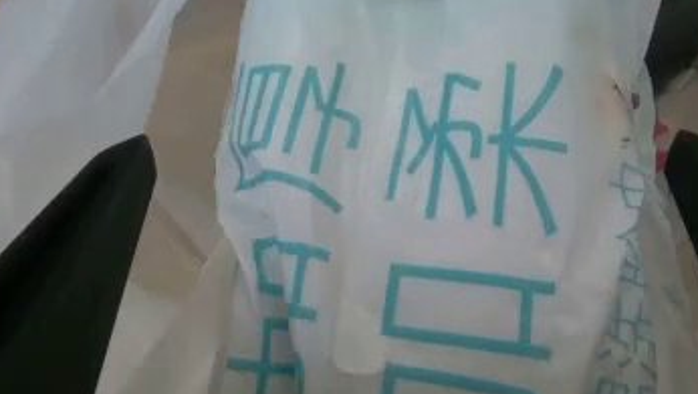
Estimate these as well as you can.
Q1. whether the surface at column 17, row 269 is farther from the viewer than the surface at column 680, row 83
Return JSON.
A1. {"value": false}

Q2. Next, the distance between the surface at column 93, row 328 and the surface at column 55, row 293. Give it in millimeters. Return JSON.
A2. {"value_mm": 12}

Q3. How far does the camera sit from the surface at column 158, row 291, in millimeters? Return JSON.
A3. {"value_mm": 168}

Q4. From this vantage point, how far off is the surface at column 93, row 328, in millimeters? Return JSON.
A4. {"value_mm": 94}

Q5. What's the depth to the surface at column 113, row 217, in millimeters? Return JSON.
A5. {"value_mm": 102}

Q6. What's the z-distance of the surface at column 55, row 293 from the camera, in millimeters? Return JSON.
A6. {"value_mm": 84}

Q7. Distance between the surface at column 113, row 217 and the surface at column 680, row 83 please
Give it in millimeters. Return JSON.
A7. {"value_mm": 168}

